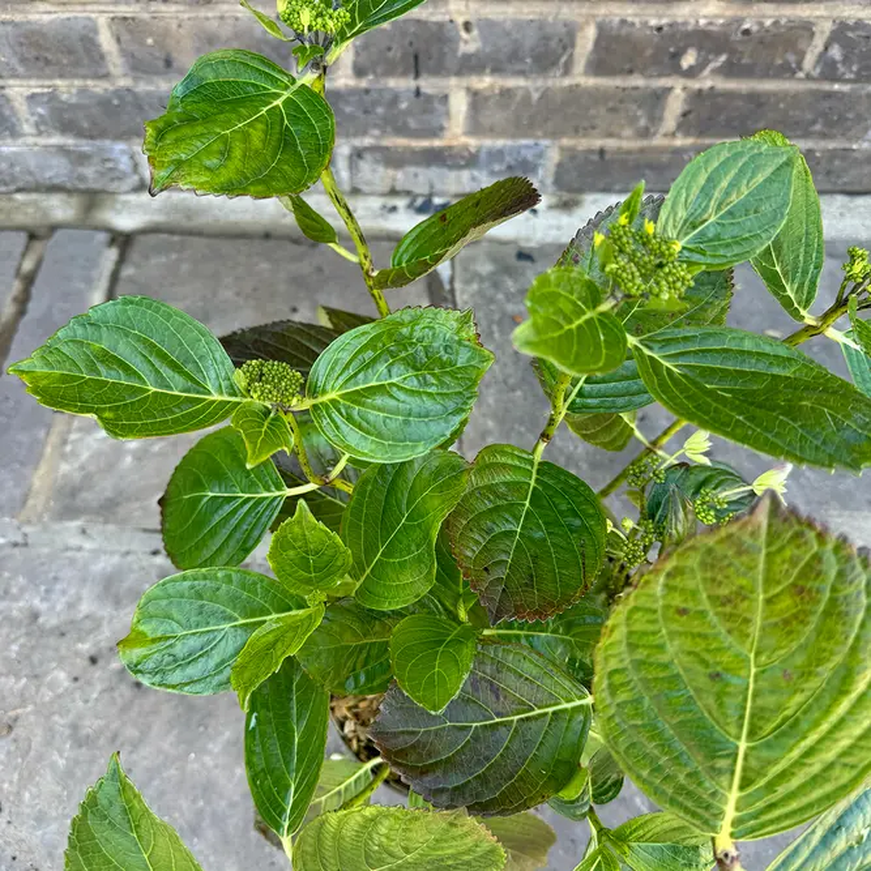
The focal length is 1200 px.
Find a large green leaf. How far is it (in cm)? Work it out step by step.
Pixel: (135, 370)
Opposite edges: (15, 364), (234, 383)
Size in pixels = √((234 - 15)² + (383 - 364)²) = 220 px
Real size ≈ 11.6 cm
Depth = focal length · real size / size in pixels = 1200 · 11.6 / 220 = 63.3 cm
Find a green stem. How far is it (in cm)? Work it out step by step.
Pixel: (357, 239)
Opposite edges: (327, 167), (387, 315)
Size in pixels = √((387 - 327)² + (315 - 167)²) = 160 px
Real size ≈ 8.8 cm
Depth = focal length · real size / size in pixels = 1200 · 8.8 / 160 = 66.0 cm
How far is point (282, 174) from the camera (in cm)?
59.1
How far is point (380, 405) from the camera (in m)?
0.62
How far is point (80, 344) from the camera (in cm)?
62.1
